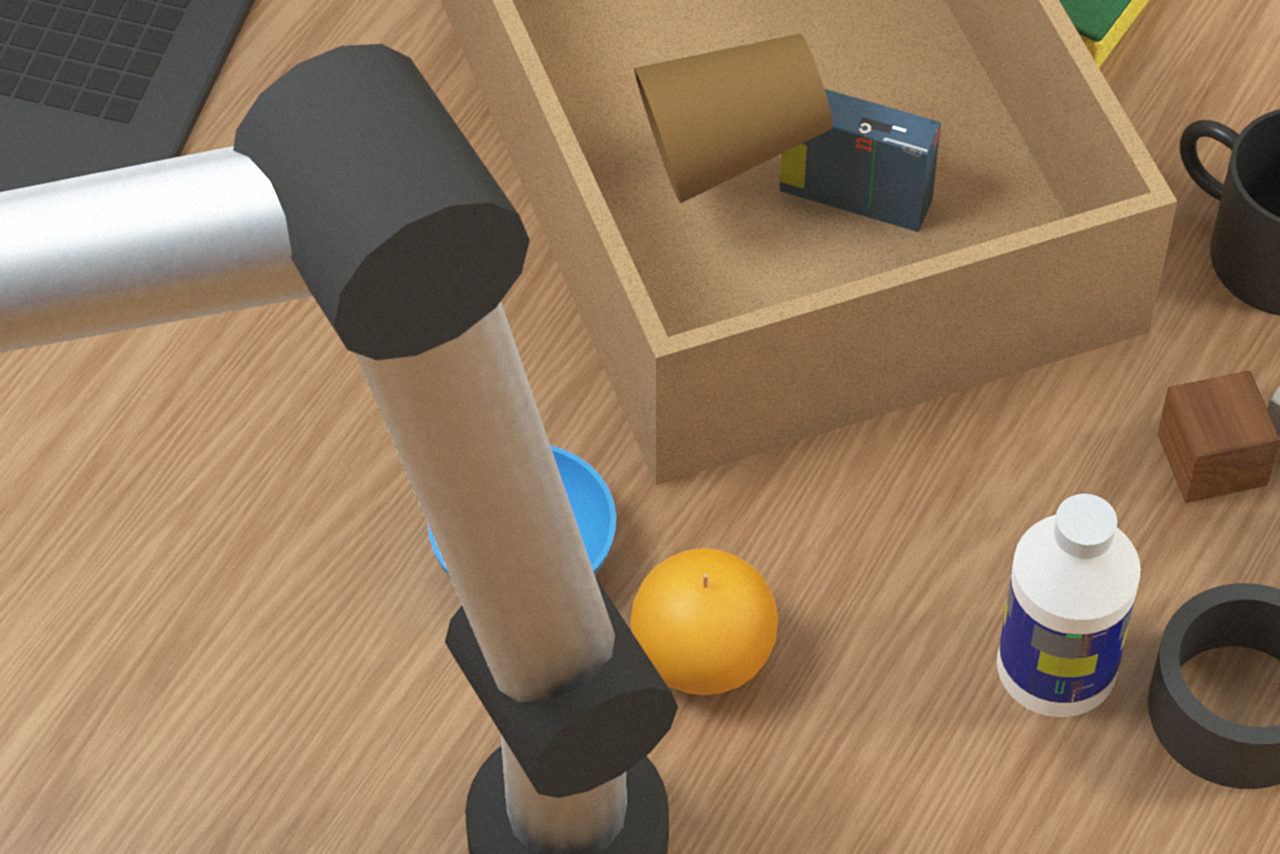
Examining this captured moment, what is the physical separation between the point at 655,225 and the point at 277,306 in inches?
8.83

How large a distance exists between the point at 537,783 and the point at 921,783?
0.27m

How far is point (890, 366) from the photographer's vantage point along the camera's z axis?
1778 mm

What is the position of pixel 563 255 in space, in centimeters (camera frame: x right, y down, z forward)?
(-4.4, -9.8, 185.2)

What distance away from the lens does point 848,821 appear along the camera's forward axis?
167.1 centimetres

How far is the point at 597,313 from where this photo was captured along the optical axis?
1.81m

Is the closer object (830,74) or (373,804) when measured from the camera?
(373,804)

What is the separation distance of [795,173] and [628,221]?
0.10 m

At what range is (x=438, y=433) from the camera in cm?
126.8

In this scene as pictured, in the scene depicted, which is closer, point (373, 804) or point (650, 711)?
point (650, 711)

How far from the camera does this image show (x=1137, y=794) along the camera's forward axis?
1679 millimetres

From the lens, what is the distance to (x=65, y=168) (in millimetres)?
1903

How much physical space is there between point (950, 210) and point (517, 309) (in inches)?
10.28

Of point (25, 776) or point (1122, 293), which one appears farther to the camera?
point (1122, 293)

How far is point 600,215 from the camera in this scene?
174.4 centimetres

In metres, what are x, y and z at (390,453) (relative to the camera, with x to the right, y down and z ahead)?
(-0.139, 0.015, 1.802)

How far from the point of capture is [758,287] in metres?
1.86
